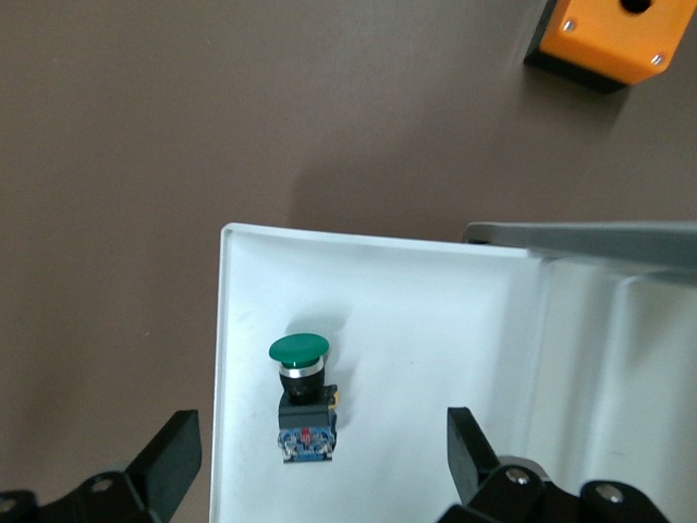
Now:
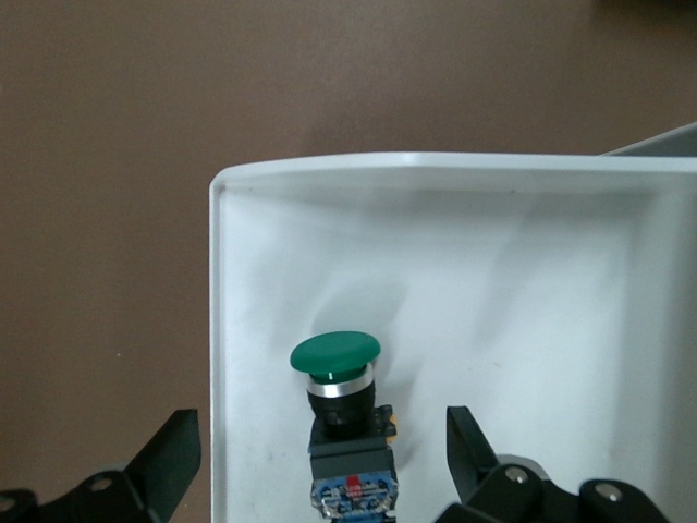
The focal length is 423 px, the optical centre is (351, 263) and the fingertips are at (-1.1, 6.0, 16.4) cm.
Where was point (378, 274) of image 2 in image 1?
[333, 296]
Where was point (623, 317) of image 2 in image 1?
[500, 337]
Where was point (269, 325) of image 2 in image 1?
[257, 325]
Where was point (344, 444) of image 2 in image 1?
[300, 407]
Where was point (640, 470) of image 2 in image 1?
[514, 439]
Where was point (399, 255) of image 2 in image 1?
[349, 285]
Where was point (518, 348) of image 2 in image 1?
[427, 352]
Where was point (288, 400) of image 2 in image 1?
[267, 376]
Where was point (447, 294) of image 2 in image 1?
[379, 314]
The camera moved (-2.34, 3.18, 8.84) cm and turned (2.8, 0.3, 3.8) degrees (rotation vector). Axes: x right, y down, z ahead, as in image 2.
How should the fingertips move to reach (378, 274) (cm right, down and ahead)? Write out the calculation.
In image 1: (333, 296)
Lens distortion: small
Without the rotation = (333, 296) rotated by (-2.8, -0.3, -3.8) degrees = (334, 318)
Disparity in x = 334 - 378 = -44 px
Pixels from centre = 334 - 351 = -17 px
Depth = (focal length * move right - pixels from centre * move ahead) / disparity = (423 * (-2.34) - (-17) * 8.84) / (-44) = (-989.82 - (-150.28)) / (-44) = -839.54 / (-44) = 19.1 cm
Right of the camera = (x - centre x) * depth / focal length = (378 - 351) * 19.1 / 423 = 1.2 cm
Down from the camera = (y - centre y) * depth / focal length = (274 - 263) * 19.1 / 423 = 0.5 cm
Offset = (right, down, depth) - fingertips = (1.2, 0.5, 19.1) - (-1.1, 6.0, 16.4) = (2.3, -5.5, 2.7) cm
Would closing now pinch that exact spot? no
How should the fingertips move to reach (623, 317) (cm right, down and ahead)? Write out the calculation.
In image 1: (500, 337)
Lens distortion: small
Without the rotation = (500, 337) rotated by (-2.8, -0.3, -3.8) degrees = (504, 348)
Disparity in x = 504 - 623 = -119 px
Pixels from centre = 504 - 351 = 153 px
Depth = (focal length * move right - pixels from centre * move ahead) / disparity = (423 * (-2.34) - 153 * 8.84) / (-119) = (-989.82 - 1352.52) / (-119) = -2342.34 / (-119) = 19.7 cm
Right of the camera ~ 12.8 cm
Down from the camera ~ 2.6 cm
Offset = (right, down, depth) - fingertips = (12.8, 2.6, 19.7) - (-1.1, 6.0, 16.4) = (13.9, -3.4, 3.3) cm
Would closing now pinch that exact spot? no
